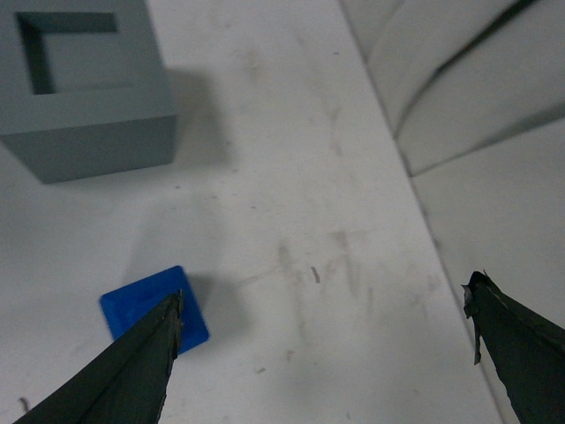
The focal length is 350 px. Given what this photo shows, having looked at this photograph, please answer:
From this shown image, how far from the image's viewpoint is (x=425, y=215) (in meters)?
0.355

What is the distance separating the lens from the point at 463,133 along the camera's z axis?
271 mm

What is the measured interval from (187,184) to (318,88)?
0.165m

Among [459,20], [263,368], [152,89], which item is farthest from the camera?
[263,368]

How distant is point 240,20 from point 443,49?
186 millimetres

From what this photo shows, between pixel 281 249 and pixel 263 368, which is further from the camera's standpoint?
pixel 281 249

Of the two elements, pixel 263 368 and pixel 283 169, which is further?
pixel 283 169

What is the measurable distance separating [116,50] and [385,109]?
25.5 cm

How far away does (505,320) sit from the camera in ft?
0.278

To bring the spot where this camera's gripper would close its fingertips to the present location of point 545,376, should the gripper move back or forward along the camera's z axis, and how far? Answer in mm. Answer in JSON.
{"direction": "back", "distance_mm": 25}

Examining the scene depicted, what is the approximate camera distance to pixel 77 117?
18.7cm

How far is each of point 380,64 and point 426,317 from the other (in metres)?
0.248

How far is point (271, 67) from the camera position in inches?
13.10

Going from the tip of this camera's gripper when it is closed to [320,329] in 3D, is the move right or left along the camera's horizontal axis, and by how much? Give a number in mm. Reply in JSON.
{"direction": "right", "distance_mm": 23}

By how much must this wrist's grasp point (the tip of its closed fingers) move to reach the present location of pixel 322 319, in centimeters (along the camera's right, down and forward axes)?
(2.5, 6.4, 19.4)

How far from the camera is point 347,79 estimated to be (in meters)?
0.364

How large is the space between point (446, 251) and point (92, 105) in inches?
12.46

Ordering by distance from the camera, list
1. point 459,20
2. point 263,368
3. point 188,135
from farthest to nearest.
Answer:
point 188,135 > point 263,368 > point 459,20

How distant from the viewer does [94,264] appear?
24.4cm

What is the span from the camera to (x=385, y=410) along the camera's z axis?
29.5cm

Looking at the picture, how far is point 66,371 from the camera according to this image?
22.5 cm

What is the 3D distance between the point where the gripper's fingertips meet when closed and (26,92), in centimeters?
18.4

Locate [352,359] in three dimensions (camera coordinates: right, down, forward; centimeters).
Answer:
(5.9, 12.1, 29.5)

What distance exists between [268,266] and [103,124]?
15.8 centimetres

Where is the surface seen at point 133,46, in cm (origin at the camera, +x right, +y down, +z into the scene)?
(-8.9, -10.1, 20.8)

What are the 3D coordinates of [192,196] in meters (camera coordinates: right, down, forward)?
(-0.071, -0.016, 0.279)

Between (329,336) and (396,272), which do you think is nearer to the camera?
(329,336)
